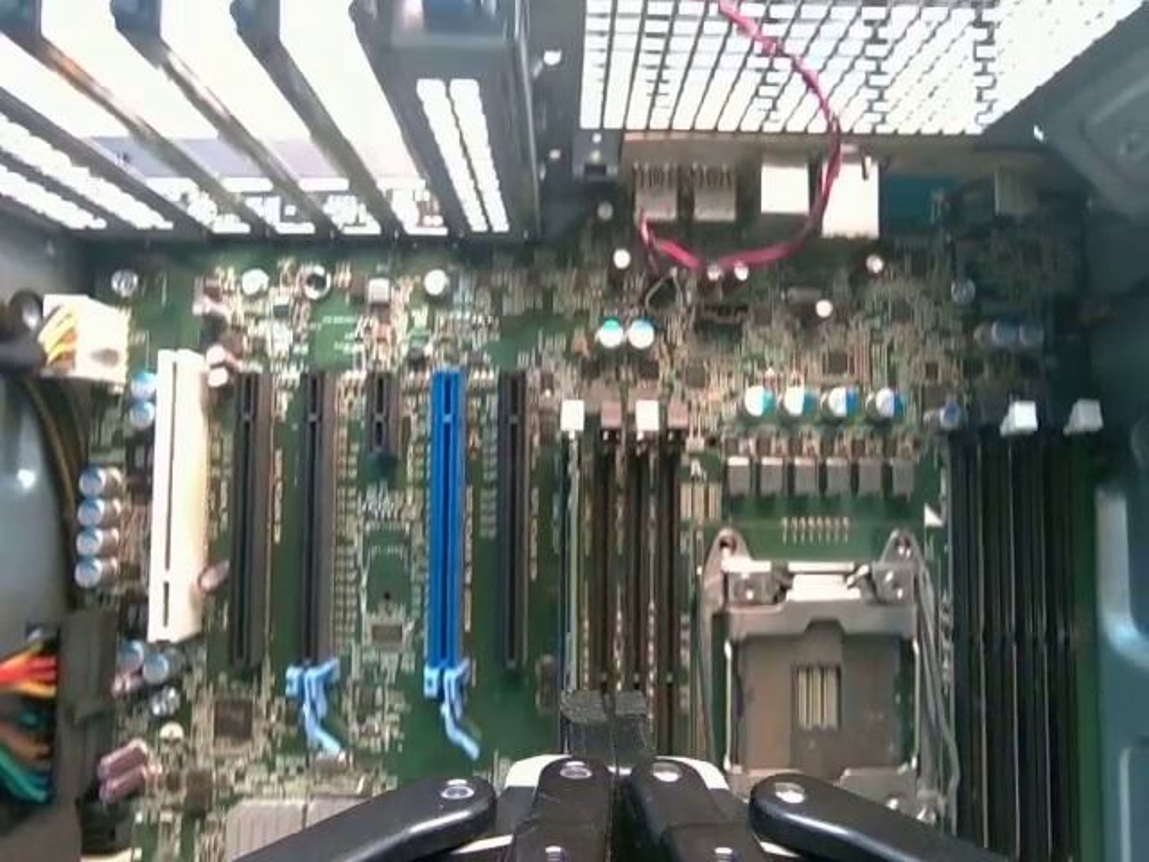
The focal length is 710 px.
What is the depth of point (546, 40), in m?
0.152
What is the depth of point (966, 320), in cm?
23.0
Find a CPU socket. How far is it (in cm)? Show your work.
Pixel: (808, 667)
Endpoints: (704, 673), (939, 673)
Size in the image = 939 - 704 = 235 px
Physical size ≈ 7.4 cm
Depth = focal length · physical size / size in the image = 710 · 7.4 / 235 = 22.4 cm
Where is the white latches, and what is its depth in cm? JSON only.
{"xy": [571, 419], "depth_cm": 20.7}
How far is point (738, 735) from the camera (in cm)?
21.9
